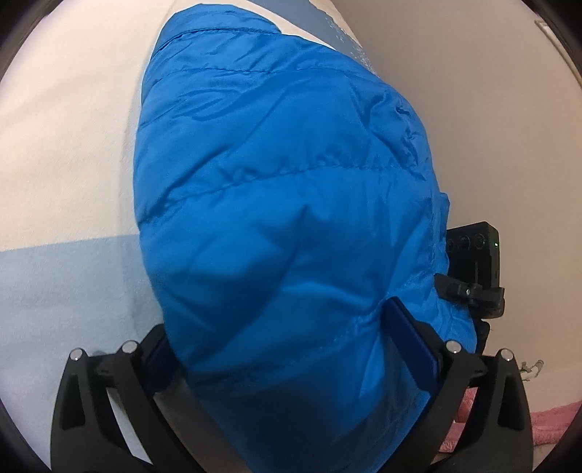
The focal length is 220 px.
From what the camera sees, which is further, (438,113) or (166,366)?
(438,113)

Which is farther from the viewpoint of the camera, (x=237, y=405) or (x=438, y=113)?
(x=438, y=113)

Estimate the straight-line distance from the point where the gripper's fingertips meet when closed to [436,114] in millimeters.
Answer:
822

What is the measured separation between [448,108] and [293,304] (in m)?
0.868

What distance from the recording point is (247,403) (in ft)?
0.257

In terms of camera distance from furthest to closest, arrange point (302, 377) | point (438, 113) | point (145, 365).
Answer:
point (438, 113) > point (302, 377) > point (145, 365)

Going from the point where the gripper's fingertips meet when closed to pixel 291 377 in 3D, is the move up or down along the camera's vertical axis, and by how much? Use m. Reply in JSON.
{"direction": "down", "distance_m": 0.025}

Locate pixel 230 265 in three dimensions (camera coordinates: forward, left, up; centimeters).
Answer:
(7.2, 2.0, -0.8)

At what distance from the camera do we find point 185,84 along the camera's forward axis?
0.076 m

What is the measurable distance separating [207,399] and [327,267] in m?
0.085

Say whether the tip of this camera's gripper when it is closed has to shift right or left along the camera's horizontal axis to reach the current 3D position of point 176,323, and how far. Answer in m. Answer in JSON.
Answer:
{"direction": "left", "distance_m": 0.044}

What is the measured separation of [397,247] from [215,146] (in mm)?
103

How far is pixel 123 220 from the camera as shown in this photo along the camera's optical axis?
0.094 meters

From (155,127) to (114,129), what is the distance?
2.21 inches

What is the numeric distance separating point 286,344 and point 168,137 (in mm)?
95

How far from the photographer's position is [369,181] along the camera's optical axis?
102 mm

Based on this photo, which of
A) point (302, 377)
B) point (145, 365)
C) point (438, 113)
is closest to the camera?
point (145, 365)

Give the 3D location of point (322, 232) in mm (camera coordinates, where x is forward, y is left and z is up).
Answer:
(86, -12, 3)

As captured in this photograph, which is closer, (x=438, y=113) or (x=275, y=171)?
(x=275, y=171)

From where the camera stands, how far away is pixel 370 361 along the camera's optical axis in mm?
104

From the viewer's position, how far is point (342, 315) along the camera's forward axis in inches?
3.73

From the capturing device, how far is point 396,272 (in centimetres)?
11.8

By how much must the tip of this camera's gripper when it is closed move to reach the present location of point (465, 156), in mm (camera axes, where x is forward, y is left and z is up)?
(423, -600, 323)

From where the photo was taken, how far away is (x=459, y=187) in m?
0.590

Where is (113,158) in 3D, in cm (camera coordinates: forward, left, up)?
(9.1, 10.3, 4.7)

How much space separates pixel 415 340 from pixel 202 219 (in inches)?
3.96

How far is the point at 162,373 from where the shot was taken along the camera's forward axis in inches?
2.78
